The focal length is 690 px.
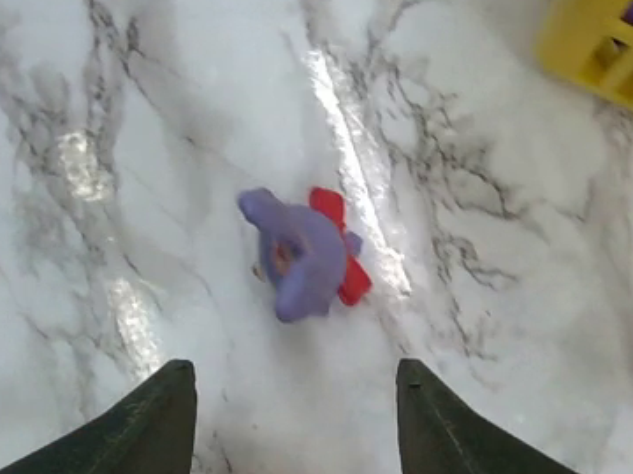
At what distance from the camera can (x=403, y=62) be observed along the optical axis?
0.279 meters

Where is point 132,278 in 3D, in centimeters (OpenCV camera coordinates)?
(-7.2, 1.6, 26.9)

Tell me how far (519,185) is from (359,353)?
0.298 feet

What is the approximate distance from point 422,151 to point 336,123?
0.036 meters

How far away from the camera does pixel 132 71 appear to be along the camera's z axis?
28.1cm

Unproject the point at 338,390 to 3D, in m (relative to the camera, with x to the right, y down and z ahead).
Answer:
(0.008, 0.059, 0.262)

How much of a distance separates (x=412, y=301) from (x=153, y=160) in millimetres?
115

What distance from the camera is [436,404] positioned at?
4.44 inches

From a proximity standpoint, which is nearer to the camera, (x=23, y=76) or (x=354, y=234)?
(x=354, y=234)

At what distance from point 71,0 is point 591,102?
0.213 m

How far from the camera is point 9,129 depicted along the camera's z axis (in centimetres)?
27.9

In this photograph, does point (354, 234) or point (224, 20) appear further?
point (224, 20)

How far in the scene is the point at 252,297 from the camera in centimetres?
26.7

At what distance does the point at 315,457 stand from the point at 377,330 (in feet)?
0.176

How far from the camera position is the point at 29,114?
27.9 cm

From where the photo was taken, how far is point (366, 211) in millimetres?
271

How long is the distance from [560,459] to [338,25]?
7.50 inches

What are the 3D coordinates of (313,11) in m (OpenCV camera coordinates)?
(-0.001, -0.090, 0.283)

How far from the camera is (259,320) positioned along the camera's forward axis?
0.873 feet

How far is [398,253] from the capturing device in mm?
269
